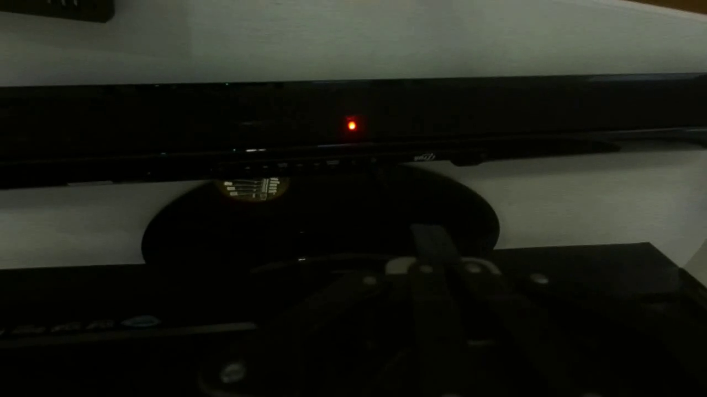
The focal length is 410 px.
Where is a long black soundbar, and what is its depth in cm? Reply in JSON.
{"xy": [143, 133], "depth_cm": 28.7}
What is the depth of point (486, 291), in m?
0.110
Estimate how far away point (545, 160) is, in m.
0.450
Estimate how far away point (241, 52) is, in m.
0.333
